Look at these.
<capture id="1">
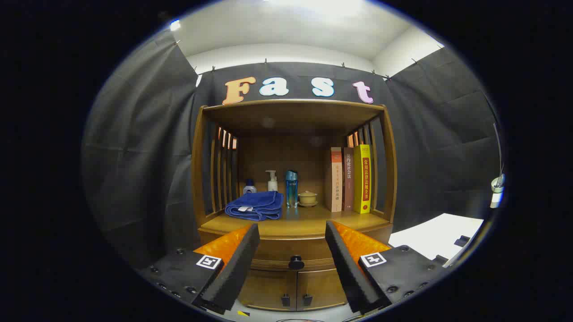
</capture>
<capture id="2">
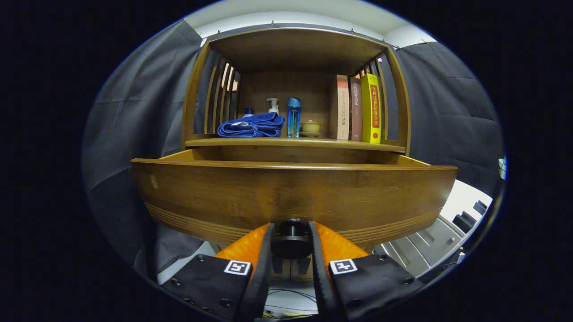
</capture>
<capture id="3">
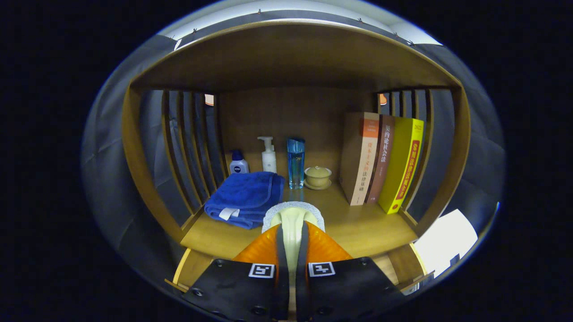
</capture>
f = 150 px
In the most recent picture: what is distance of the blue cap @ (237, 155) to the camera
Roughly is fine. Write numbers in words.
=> Forty-nine centimetres.
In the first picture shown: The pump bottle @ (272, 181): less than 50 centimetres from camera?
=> Nope.
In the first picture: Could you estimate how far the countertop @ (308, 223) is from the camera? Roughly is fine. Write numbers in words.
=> Forty-four centimetres.
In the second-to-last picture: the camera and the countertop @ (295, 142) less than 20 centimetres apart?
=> Nope.
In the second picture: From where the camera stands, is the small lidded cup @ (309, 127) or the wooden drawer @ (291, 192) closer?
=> The wooden drawer.
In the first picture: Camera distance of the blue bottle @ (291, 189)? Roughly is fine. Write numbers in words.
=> Sixty-eight centimetres.
